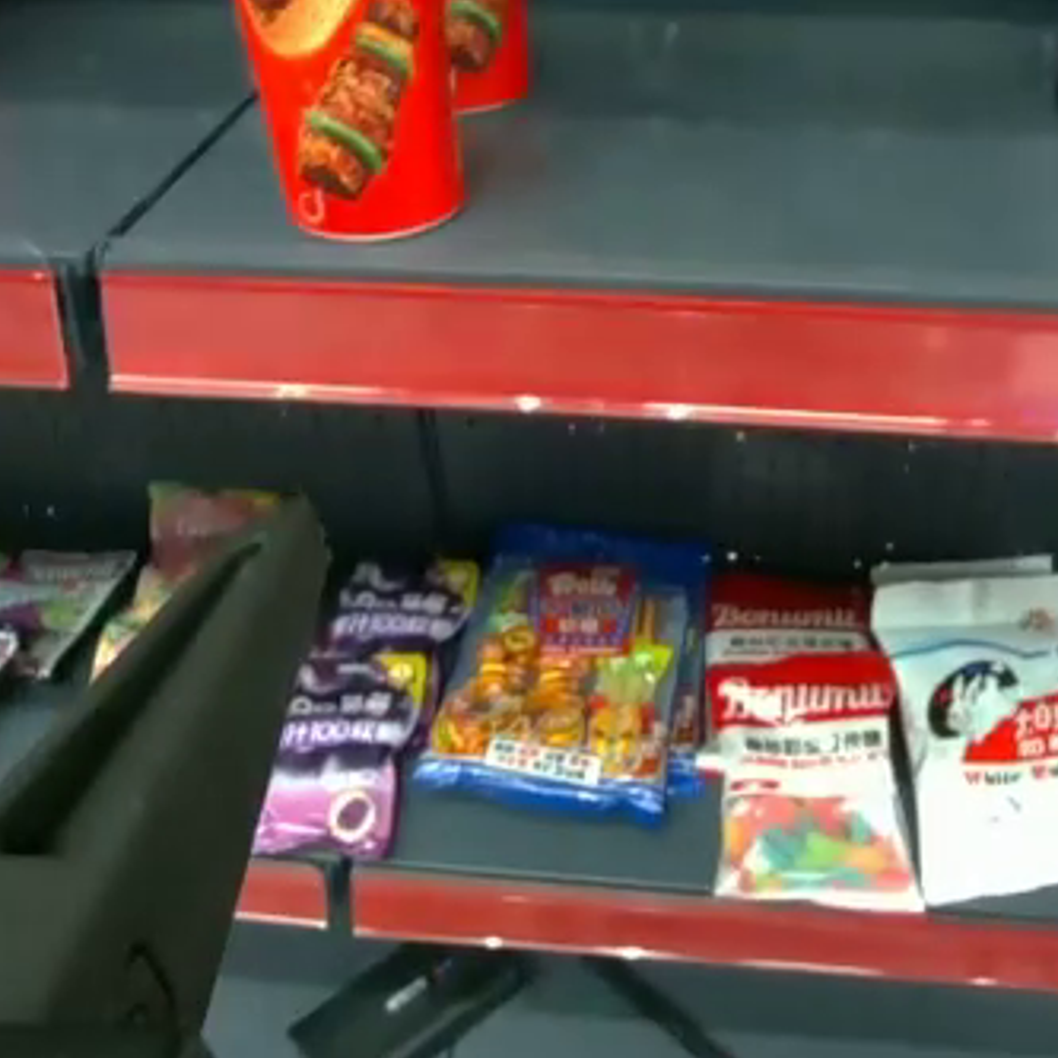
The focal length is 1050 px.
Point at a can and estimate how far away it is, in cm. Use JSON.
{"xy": [347, 55], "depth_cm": 32.2}
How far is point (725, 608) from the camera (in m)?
0.768
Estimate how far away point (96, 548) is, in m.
0.876
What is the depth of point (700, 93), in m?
0.465
